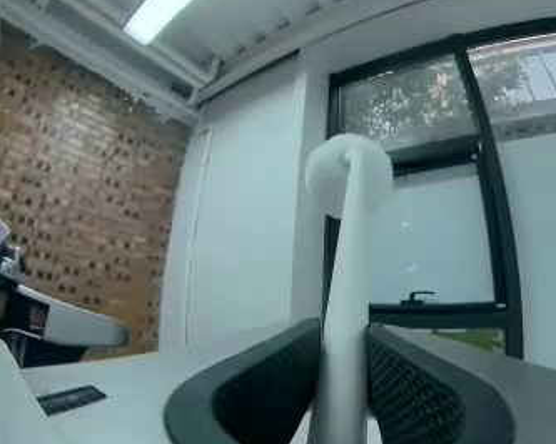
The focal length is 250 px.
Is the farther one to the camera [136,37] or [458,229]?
[136,37]

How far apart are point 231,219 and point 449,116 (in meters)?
1.705

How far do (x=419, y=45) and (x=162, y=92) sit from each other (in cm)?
239.8

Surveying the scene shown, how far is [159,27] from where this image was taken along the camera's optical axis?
1.459 metres

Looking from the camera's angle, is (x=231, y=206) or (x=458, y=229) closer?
(x=458, y=229)

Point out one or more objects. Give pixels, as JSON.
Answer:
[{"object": "brush", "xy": [343, 269]}]

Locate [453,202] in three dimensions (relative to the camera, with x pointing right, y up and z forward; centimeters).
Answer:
(100.2, 9.6, 123.8)

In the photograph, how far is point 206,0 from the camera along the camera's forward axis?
65.92 inches

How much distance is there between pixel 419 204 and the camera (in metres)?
1.367

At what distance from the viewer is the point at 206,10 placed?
1.772 m

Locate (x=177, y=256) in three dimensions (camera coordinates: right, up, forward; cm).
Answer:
(-92.6, -31.9, 237.6)

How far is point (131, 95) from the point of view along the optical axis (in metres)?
2.248

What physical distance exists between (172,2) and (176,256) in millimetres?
2009

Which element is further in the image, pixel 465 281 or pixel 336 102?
pixel 336 102

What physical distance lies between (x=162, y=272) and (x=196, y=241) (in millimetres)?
631

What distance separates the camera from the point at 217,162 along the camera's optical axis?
7.340ft

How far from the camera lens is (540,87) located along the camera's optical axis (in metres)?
0.936

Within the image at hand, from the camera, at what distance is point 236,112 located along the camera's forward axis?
2.249 m
